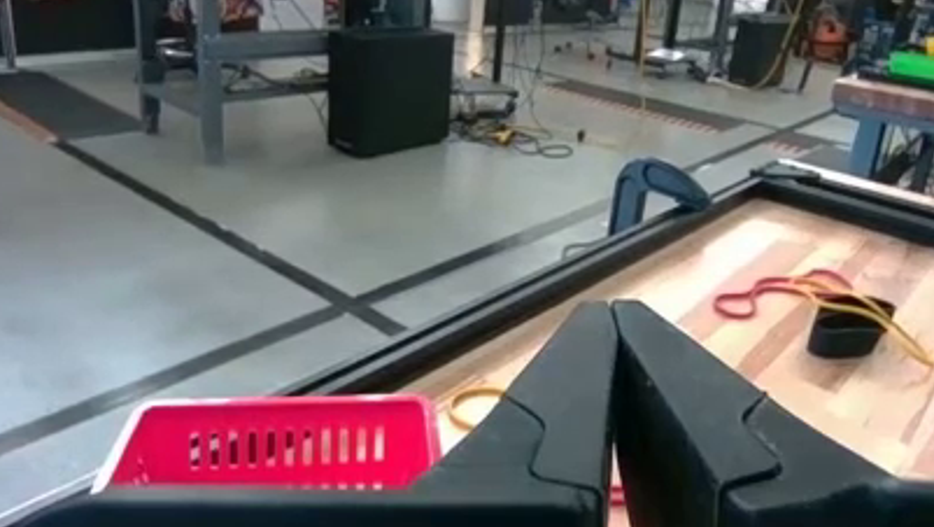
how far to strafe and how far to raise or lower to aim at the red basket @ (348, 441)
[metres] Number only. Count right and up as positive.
-0.089, -0.132
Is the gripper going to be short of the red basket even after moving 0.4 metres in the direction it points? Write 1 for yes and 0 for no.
0
